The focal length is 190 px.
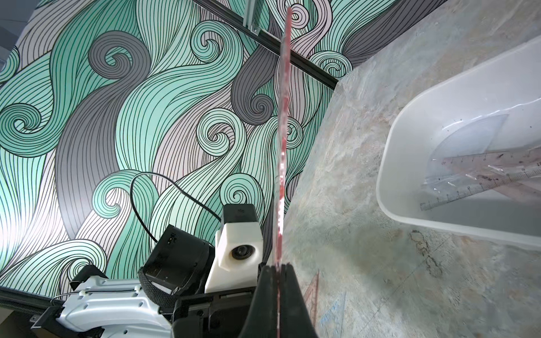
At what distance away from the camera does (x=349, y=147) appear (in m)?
0.463

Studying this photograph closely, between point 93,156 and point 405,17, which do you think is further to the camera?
point 93,156

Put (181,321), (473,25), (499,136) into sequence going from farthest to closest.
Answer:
1. (473,25)
2. (499,136)
3. (181,321)

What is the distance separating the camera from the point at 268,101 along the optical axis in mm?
733

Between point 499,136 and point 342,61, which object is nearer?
point 499,136

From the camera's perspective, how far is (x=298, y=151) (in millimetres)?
764

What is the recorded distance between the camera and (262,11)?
619 mm

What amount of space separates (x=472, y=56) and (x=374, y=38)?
0.333 metres

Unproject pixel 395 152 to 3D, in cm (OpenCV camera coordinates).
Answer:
(17.5, -2.2, 26.2)

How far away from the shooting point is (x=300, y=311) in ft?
0.221

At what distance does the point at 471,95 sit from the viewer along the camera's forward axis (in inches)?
8.45

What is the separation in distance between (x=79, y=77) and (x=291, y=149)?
73.5 centimetres

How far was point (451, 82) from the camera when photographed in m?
0.212

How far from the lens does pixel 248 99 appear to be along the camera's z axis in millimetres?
720

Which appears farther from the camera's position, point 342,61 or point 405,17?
point 342,61

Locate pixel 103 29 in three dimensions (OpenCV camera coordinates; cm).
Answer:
(-53.8, -42.0, 62.0)

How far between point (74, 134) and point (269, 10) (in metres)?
0.722

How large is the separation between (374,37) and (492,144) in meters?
0.458

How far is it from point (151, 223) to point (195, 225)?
144 mm

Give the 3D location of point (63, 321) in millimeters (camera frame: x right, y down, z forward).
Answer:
(-306, 210, 292)

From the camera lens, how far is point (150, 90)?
0.656 metres

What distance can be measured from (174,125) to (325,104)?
583 millimetres

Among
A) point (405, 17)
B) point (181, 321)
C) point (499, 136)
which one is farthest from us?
point (405, 17)
